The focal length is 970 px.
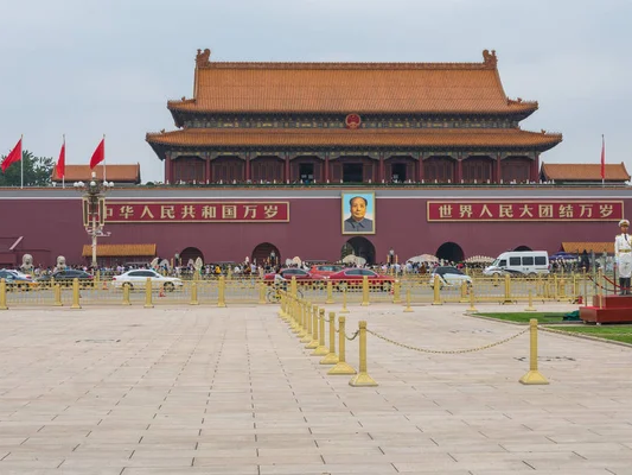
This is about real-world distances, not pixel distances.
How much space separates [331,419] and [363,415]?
422 mm

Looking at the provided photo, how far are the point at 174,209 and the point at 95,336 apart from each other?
31892mm

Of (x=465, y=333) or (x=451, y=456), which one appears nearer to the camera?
(x=451, y=456)

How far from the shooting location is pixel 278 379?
41.9ft

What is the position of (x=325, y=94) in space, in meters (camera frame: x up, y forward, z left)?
(8.30, 56.25, -0.55)

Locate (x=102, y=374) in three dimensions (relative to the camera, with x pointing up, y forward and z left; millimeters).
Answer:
(-1893, 13403, 2949)

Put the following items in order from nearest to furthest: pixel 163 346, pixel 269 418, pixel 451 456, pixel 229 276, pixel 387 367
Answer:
pixel 451 456
pixel 269 418
pixel 387 367
pixel 163 346
pixel 229 276

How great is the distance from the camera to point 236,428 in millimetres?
9179

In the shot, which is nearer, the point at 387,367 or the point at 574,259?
the point at 387,367

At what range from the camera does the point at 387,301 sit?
3285 cm

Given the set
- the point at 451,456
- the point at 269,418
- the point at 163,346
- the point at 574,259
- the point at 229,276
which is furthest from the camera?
the point at 574,259

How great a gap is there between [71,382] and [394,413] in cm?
471

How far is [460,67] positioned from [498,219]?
11.4 meters

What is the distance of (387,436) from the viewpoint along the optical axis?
8737 mm

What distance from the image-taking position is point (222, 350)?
55.0 feet

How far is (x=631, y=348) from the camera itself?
16.0 meters

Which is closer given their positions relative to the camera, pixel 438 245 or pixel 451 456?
pixel 451 456

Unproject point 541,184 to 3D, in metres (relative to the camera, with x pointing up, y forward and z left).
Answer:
(2.88, 52.73, -12.30)

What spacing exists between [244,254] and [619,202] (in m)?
20.6

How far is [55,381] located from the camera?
12.6m

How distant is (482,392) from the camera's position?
1139 cm

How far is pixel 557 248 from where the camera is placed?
172 feet

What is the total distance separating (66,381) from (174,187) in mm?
39350
